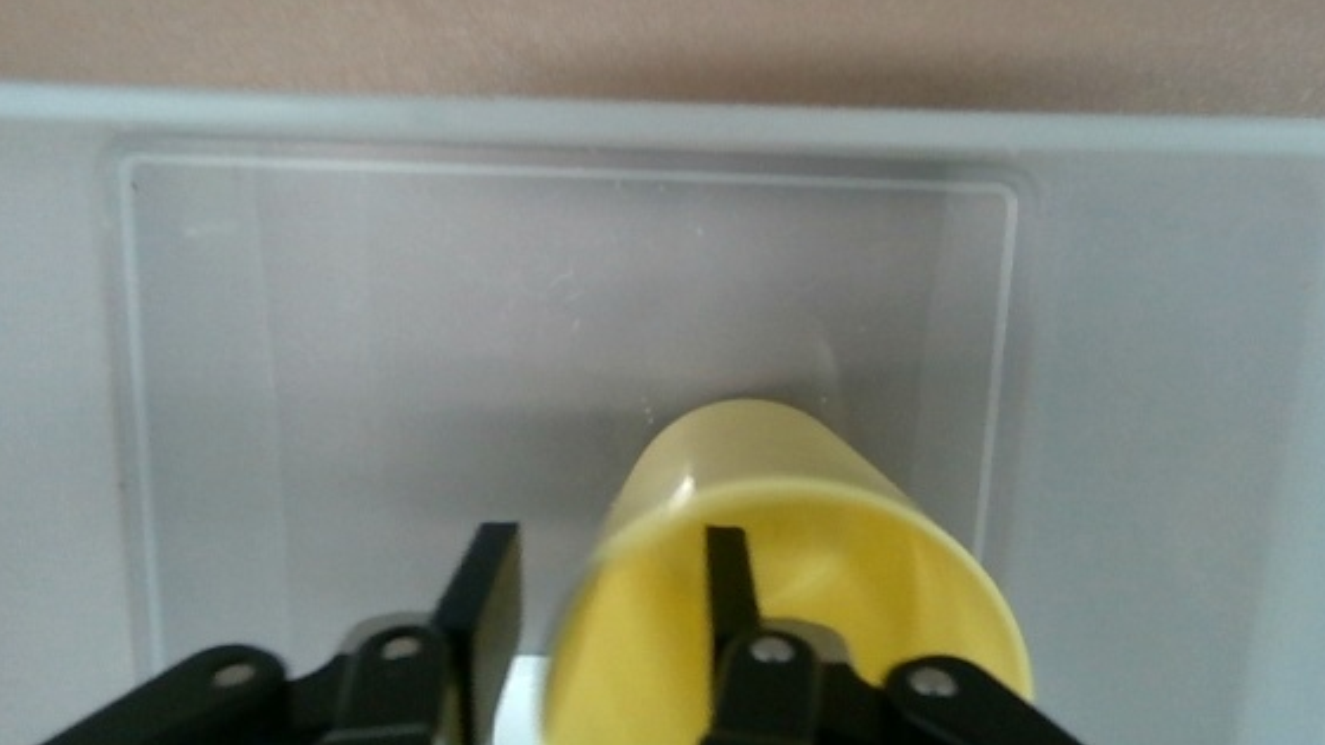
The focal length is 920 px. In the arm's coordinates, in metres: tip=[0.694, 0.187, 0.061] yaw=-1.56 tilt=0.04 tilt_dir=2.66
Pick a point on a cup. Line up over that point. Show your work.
Cup: at (826, 599)
Spot straight below the gripper: (610, 612)
Error right in the picture: about 0.045 m
Error up in the picture: about -0.018 m
Picture right, in the arm's axes = (cos(yaw), sin(yaw)) = (cos(-1.56), sin(-1.56)) = (0.011, -1.000)
Picture up, in the arm's axes = (-sin(yaw), cos(yaw)) = (1.000, 0.011)
Move = error right * picture right + error up * picture up = 0.045 * (0.011, -1.000) + (-0.018) * (1.000, 0.011) = (-0.018, -0.045) m
Target = tip + move = (0.694, 0.187) + (-0.018, -0.045) = (0.676, 0.142) m
Distance to move = sqrt((-0.018)^2 + (-0.045)^2) = 0.048 m
Lined up before moving (within 0.02 m)? 0.048 >= 0.02, so no
